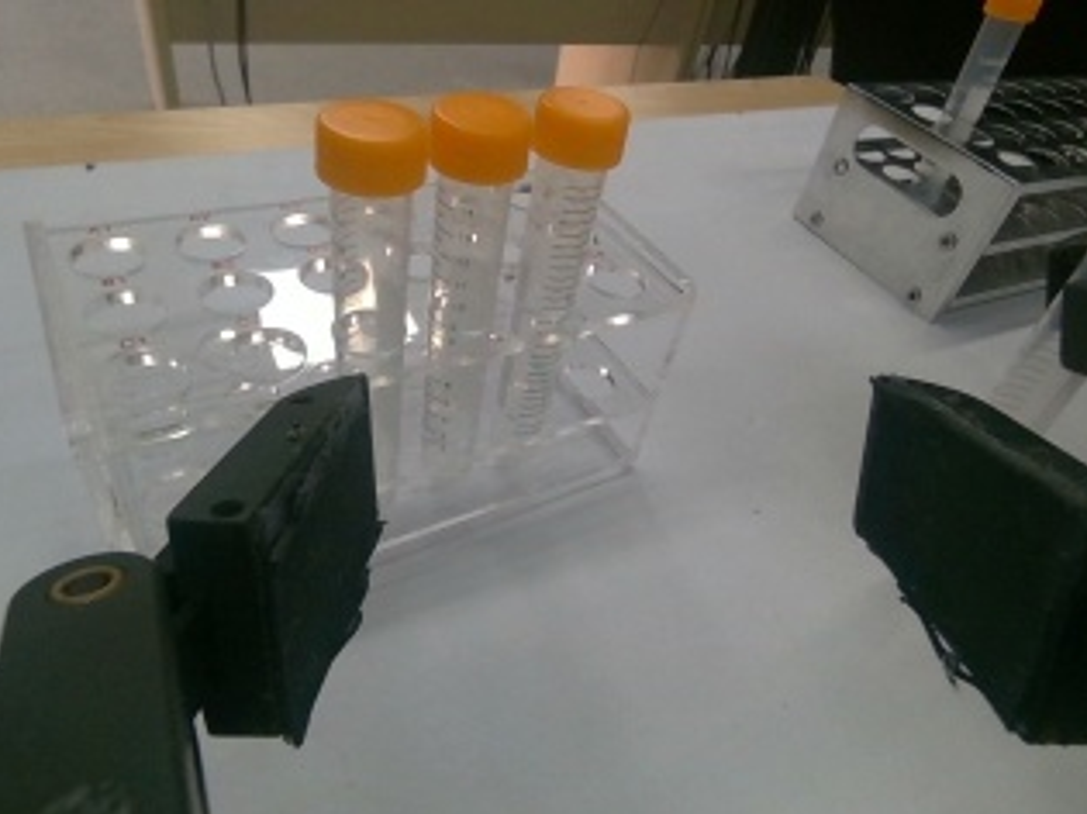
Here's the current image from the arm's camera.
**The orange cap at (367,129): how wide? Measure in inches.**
roughly 0.8in

